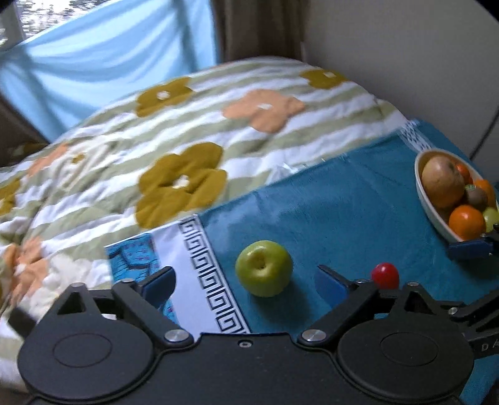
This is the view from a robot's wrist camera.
Query: Looking at the picture, what's the actual width of the green apple?
Result: 2.0 inches, roughly.
Query: Tell me how far into the scene the green apple sits, measured from the camera.
Result: About 7.8 inches from the camera.
Query: Depth to the blue cloth, please.
Result: It's 10.8 inches away.
Query: Please identify which of the small red tomato and the bowl is nearest the camera.
Result: The small red tomato is closest.
